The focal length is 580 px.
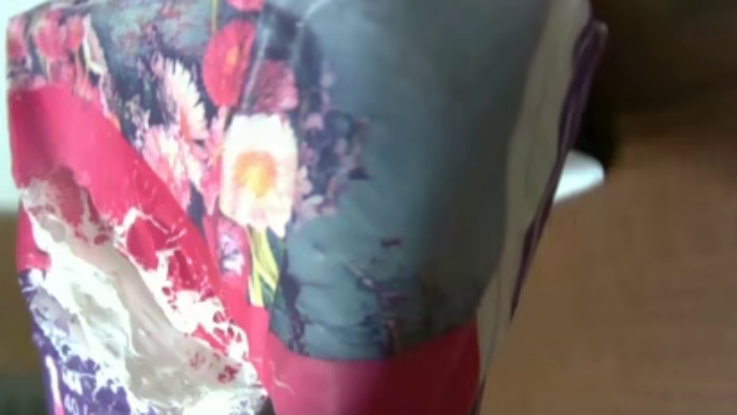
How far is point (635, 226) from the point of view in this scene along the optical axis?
0.750ft

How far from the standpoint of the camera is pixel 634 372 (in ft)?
0.743

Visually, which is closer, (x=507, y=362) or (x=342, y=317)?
(x=342, y=317)

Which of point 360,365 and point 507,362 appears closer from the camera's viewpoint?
point 360,365

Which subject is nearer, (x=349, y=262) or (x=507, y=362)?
(x=349, y=262)

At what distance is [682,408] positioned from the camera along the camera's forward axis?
21.1cm

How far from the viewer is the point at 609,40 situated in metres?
0.241

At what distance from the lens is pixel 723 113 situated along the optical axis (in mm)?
205

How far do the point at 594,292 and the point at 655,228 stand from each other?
0.120 feet

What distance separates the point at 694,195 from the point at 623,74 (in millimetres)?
57

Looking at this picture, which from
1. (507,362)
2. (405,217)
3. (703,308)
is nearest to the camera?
(405,217)

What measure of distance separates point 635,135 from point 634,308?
0.068 metres

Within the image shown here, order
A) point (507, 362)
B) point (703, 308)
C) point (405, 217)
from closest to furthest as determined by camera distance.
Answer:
point (405, 217) < point (703, 308) < point (507, 362)

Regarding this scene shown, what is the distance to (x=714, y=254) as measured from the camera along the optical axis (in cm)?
20.5

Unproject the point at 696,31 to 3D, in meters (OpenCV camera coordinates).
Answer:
(0.119, -0.064, 0.213)

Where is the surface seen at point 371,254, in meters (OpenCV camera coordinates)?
(0.000, 0.005, 0.059)

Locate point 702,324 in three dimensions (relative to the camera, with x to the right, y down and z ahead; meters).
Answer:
(0.117, 0.041, 0.207)

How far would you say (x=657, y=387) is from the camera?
21.9 cm

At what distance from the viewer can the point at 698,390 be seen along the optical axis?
0.207 metres

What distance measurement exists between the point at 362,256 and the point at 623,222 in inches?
7.91

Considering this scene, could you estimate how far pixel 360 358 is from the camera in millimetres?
60

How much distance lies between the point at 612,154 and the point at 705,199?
0.132 ft

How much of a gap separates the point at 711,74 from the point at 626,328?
0.324ft
